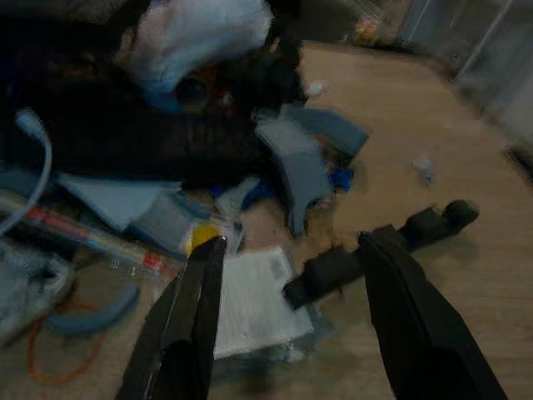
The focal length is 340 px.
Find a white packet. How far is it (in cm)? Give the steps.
Location: (254, 303)
Edges: (248, 252), (275, 364)
Size in pixels = √((275 - 248)² + (364 - 252)²) = 115 px
Physical size ≈ 7.5 cm
Distance from the camera = focal length × physical size / size in pixels = 340 × 7.5 / 115 = 22.2 cm
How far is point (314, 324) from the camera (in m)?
0.215
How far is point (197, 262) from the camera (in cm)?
8.9
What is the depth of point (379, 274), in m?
0.095
